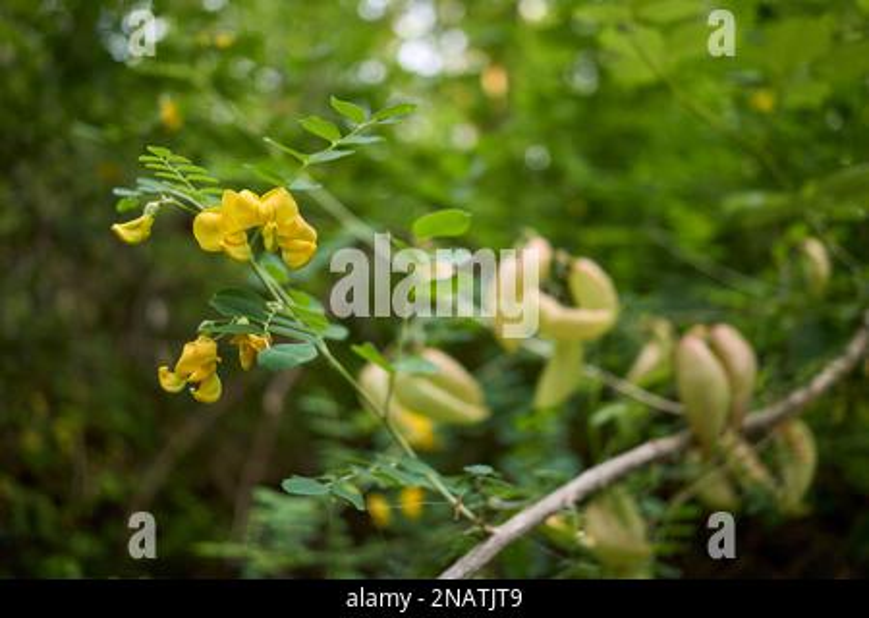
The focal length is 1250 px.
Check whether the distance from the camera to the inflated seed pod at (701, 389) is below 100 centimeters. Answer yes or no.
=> yes
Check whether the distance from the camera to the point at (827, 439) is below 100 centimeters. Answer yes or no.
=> yes
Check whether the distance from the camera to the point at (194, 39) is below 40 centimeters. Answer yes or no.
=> no
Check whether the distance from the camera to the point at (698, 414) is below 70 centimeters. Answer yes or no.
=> yes
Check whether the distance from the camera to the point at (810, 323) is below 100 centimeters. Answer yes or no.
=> yes
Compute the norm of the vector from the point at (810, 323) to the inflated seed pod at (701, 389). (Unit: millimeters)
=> Around 186 millimeters.
